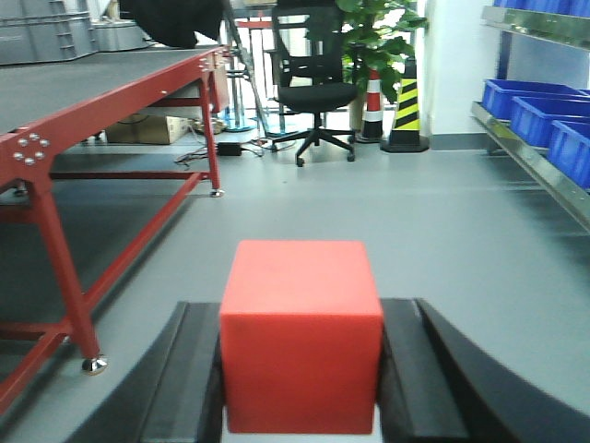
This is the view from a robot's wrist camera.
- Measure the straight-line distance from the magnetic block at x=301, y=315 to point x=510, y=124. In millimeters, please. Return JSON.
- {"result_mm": 2496}
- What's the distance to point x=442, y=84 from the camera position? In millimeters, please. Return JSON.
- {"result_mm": 3012}
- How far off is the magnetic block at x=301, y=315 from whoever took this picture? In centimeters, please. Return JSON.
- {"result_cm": 11}
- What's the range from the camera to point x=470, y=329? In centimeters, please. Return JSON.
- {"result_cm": 155}
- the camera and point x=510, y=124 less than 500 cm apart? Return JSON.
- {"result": true}
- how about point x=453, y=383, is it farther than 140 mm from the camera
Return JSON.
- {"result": false}
